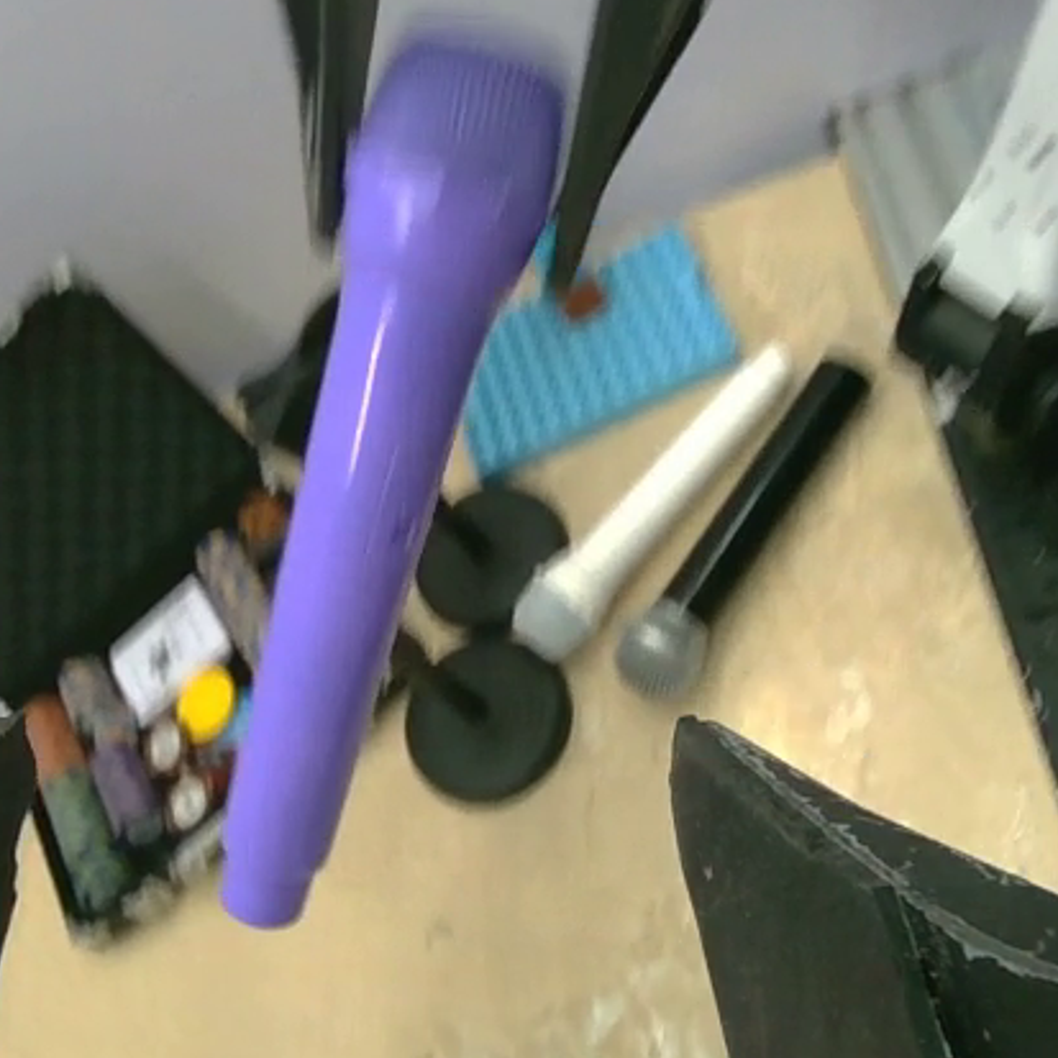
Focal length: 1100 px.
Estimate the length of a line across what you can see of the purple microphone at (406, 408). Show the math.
Actual size ~ 20.4 cm
Edges: (323, 863), (475, 39)
Size in the image = sqrt((475 - 323)**2 + (863 - 39)**2) = 838 px
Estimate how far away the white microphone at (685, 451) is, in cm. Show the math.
Actual size ~ 24.4 cm
Edges: (529, 647), (772, 343)
Size in the image = sqrt((772 - 529)**2 + (647 - 343)**2) = 389 px
Depth = focal length * actual size / size in the image = 1100 * 24.4 / 389 = 69.0 cm
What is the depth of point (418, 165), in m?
0.22
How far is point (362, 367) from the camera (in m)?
0.24
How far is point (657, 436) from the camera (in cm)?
72.4
